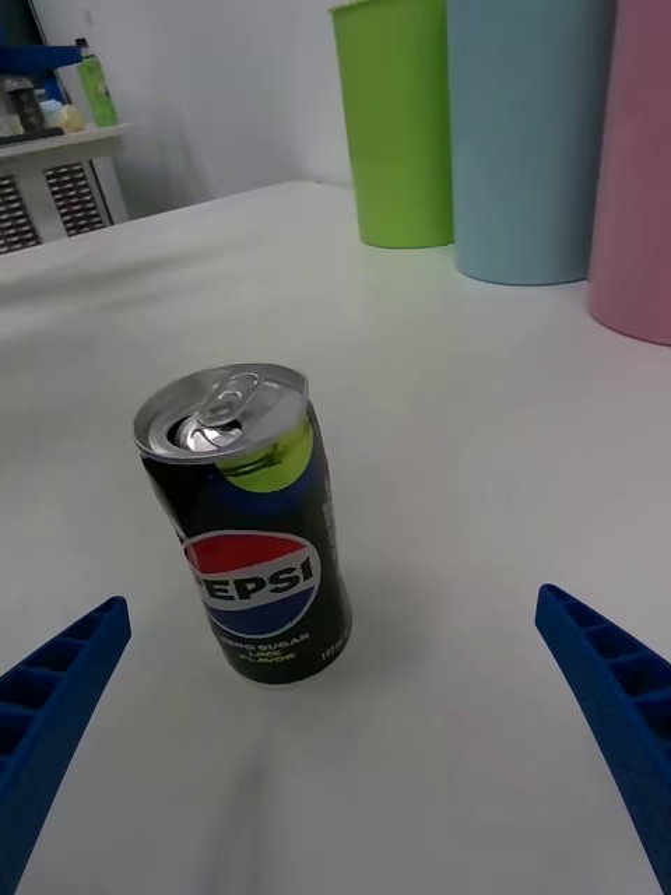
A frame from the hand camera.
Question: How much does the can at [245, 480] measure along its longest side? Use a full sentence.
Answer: The longest measurement of the can at [245, 480] is around 11.2 cm.

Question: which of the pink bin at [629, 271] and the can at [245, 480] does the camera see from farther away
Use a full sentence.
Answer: Checking the pink bin at [629, 271] against the can at [245, 480], the farther from the camera turns out to be the pink bin.

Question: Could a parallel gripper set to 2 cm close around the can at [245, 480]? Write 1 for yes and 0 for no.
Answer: 0

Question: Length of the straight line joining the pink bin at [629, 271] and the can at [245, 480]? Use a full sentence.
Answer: From the pink bin at [629, 271] to the can at [245, 480] it is 32.9 cm.

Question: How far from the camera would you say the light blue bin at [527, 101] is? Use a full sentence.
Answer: The depth of the light blue bin at [527, 101] is 39.3 cm.

